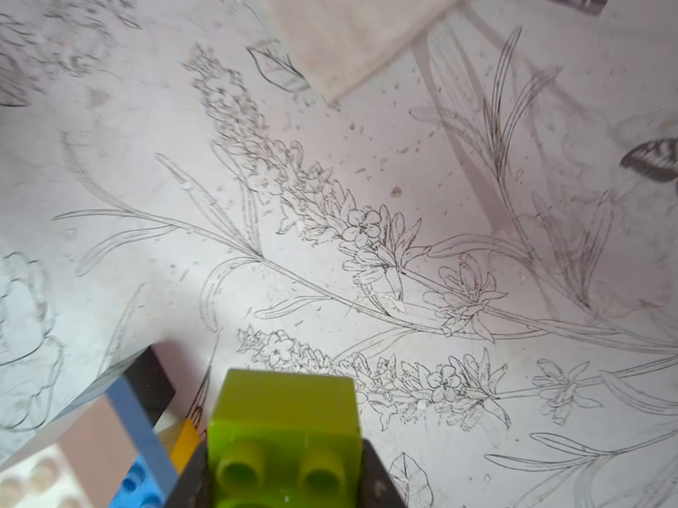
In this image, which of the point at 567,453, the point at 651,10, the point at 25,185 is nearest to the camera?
the point at 25,185

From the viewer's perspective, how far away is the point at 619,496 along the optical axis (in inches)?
10.41

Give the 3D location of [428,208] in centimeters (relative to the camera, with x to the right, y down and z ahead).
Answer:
(4.9, -2.5, 22.9)

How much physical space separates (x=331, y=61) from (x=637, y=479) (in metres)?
0.293

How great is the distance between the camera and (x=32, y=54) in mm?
190

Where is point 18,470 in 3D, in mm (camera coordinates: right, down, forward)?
(-114, 72, 122)

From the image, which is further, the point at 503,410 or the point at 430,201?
the point at 503,410

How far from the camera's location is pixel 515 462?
0.833 ft

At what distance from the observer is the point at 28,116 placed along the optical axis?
0.635ft

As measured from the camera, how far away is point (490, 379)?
24.6 centimetres

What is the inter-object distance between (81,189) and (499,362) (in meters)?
0.263

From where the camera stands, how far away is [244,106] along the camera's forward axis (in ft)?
0.686

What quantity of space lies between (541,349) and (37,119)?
1.045ft

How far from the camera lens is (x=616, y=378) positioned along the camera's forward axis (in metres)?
0.255

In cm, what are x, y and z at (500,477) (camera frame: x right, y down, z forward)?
(9.5, 12.6, 25.4)

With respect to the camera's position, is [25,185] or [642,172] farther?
[642,172]

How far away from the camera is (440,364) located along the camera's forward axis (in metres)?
0.241

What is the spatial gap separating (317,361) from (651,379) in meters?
0.196

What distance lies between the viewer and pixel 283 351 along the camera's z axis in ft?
0.749

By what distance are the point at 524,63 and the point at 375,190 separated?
102 millimetres

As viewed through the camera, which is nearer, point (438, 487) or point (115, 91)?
point (115, 91)

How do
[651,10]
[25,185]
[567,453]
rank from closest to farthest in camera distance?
[25,185], [651,10], [567,453]

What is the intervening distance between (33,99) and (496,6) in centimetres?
26.3
